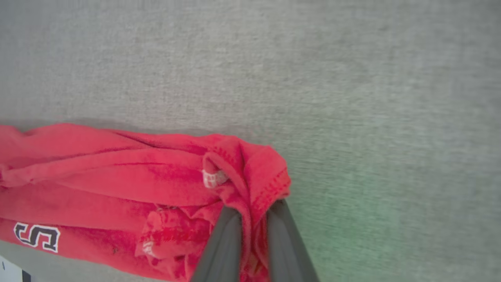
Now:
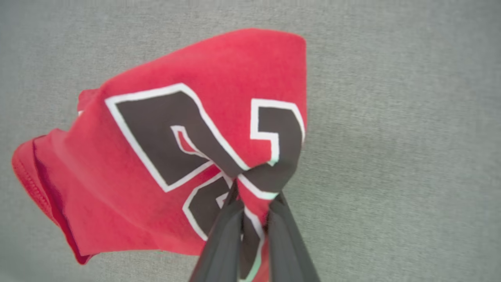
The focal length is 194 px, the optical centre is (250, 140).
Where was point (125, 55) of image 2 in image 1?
[120, 11]
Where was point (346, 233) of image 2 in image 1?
[455, 246]
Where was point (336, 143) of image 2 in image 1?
[439, 104]
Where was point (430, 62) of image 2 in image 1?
out of view
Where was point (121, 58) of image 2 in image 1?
[117, 14]
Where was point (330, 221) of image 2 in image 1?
[429, 227]
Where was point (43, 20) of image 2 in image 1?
out of view
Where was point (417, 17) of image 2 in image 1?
out of view
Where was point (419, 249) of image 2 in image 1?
out of view
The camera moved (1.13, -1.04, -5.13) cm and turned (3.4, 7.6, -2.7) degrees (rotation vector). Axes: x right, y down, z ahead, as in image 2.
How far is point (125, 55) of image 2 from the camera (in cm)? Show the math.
Same point in image 1: (120, 11)
Lens distortion: too large to triangulate
Depth by eye ≈ 17.8 cm
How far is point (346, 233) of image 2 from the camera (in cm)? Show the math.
Same point in image 1: (455, 246)
Lens distortion: too large to triangulate
Depth by eye ≈ 15.1 cm
